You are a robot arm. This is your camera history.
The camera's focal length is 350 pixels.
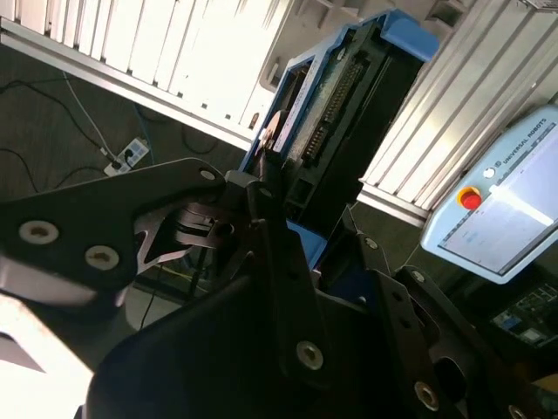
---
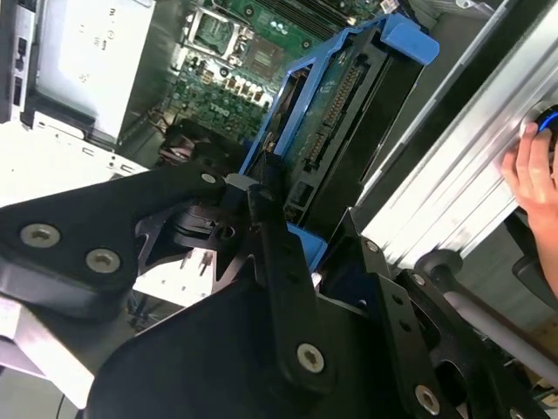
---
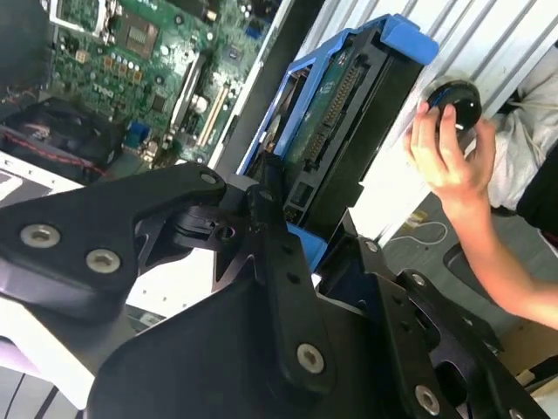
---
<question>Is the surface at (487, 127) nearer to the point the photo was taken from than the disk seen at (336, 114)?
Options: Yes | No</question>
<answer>No</answer>
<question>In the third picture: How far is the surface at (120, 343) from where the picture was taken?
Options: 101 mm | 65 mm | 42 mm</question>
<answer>65 mm</answer>
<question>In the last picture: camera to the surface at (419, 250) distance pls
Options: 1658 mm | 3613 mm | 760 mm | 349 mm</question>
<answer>1658 mm</answer>
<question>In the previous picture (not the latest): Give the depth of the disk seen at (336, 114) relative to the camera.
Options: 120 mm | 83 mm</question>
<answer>120 mm</answer>
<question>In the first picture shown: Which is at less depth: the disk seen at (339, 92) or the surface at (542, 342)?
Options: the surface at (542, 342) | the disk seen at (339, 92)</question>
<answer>the disk seen at (339, 92)</answer>
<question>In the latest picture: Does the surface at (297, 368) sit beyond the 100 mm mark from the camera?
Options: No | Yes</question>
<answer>No</answer>
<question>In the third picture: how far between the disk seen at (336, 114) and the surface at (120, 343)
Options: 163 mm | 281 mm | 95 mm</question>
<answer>95 mm</answer>
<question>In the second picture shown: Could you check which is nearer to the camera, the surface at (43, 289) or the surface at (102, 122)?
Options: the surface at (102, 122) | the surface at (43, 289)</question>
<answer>the surface at (43, 289)</answer>
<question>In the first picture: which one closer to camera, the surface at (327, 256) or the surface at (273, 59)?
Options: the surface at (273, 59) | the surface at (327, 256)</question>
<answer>the surface at (327, 256)</answer>
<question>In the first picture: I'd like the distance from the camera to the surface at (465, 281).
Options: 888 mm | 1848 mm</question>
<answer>1848 mm</answer>
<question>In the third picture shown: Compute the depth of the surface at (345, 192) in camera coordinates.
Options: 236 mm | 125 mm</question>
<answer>125 mm</answer>
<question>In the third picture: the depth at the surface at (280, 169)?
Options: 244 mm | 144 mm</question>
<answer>144 mm</answer>
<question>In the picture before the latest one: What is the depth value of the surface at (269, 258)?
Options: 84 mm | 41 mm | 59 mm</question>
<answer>84 mm</answer>
